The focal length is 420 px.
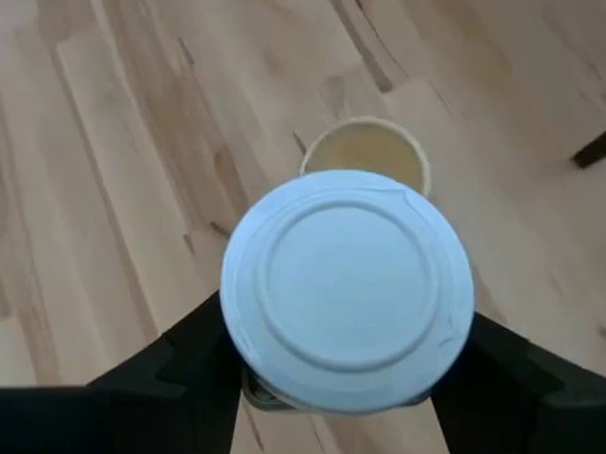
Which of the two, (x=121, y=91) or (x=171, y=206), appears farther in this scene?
(x=121, y=91)

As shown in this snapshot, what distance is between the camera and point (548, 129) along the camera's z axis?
0.933ft

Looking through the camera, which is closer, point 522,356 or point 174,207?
point 522,356

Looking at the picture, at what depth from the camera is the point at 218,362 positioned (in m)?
0.07

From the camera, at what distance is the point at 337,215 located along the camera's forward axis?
0.07 m

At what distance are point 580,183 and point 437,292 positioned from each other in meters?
0.26

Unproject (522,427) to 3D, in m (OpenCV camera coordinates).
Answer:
(0.033, 0.030, 0.063)

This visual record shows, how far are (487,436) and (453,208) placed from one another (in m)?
0.23

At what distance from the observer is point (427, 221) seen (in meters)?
0.07

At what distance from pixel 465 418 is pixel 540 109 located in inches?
10.70

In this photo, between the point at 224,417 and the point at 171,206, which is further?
the point at 171,206

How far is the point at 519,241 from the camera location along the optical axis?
0.904ft

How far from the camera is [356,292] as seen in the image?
7.0cm

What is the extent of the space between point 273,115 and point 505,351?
0.27m

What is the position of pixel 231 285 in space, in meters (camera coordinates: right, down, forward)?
(-0.013, 0.010, 0.073)

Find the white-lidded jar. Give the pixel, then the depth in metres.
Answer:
[347, 291], 0.070 metres

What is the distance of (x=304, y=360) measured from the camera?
2.62 inches

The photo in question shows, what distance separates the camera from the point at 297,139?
31.1 centimetres
